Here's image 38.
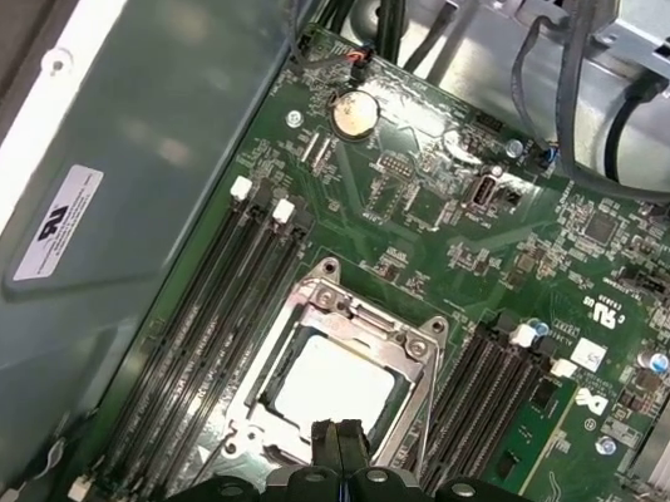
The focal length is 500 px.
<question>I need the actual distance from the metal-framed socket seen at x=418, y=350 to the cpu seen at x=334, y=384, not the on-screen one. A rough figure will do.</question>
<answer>Around 4 centimeters</answer>
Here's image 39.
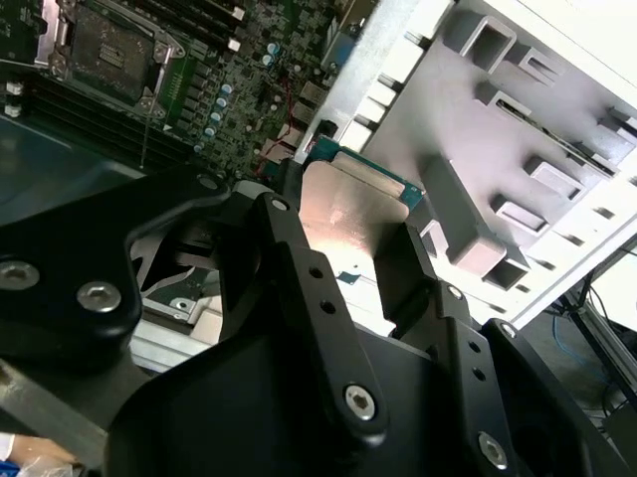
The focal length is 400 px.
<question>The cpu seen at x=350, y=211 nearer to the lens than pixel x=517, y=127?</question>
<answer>Yes</answer>
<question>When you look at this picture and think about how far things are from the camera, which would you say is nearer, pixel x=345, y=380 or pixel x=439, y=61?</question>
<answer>Pixel x=345, y=380</answer>
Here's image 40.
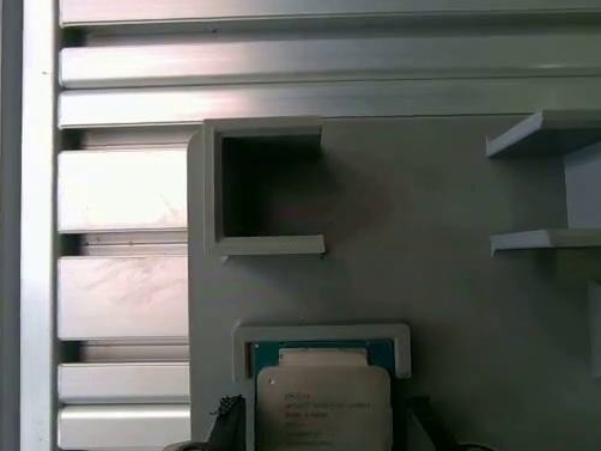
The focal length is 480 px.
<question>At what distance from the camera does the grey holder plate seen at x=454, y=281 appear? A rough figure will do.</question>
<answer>Around 17 centimeters</answer>
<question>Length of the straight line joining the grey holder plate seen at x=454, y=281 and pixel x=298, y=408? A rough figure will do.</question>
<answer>Around 7 centimeters</answer>
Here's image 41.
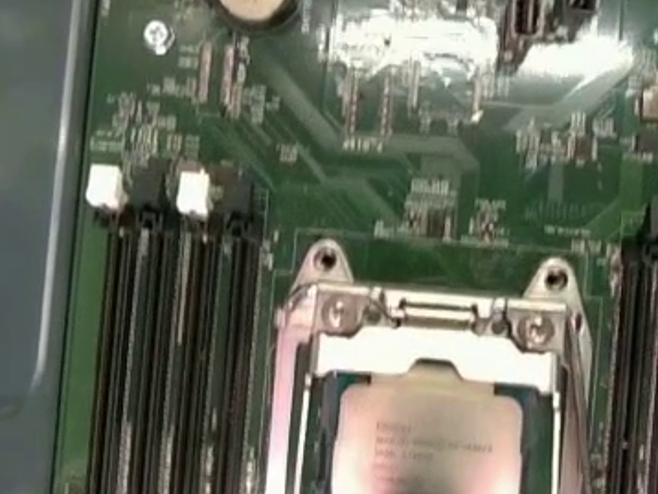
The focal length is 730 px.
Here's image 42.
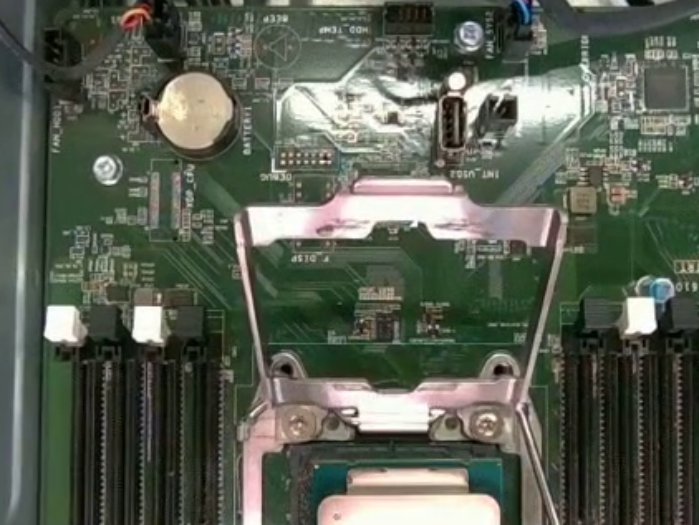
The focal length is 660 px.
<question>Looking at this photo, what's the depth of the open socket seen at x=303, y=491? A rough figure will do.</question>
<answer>Around 16 centimeters</answer>
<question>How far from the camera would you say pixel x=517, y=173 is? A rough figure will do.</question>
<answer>Around 17 centimeters</answer>
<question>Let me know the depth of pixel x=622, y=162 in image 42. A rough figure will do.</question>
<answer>Around 17 centimeters</answer>
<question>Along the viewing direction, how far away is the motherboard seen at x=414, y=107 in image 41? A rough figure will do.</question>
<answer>Around 18 centimeters</answer>
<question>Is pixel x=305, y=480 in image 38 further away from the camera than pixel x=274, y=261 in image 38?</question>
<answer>No</answer>
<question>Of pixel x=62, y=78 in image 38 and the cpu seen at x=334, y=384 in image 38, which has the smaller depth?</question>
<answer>Pixel x=62, y=78 in image 38</answer>
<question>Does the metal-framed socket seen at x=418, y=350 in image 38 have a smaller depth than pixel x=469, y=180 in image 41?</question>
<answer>No</answer>
